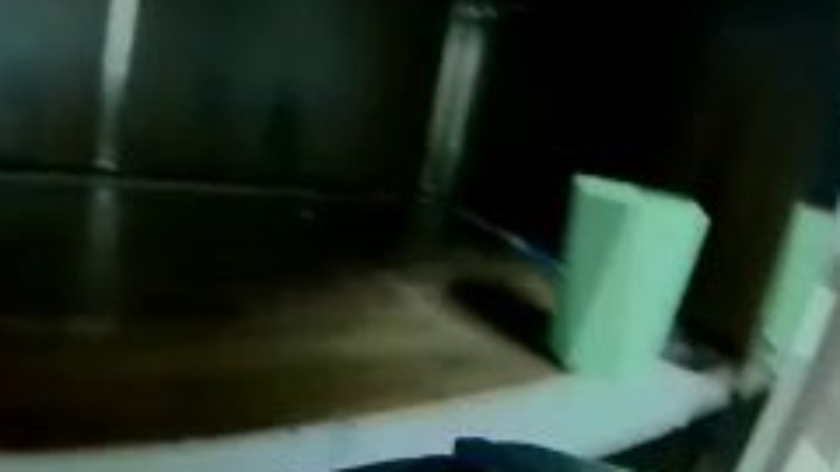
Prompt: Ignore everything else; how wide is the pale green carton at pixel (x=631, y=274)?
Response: 6.2cm.

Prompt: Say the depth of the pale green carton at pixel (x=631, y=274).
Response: 23.2cm.

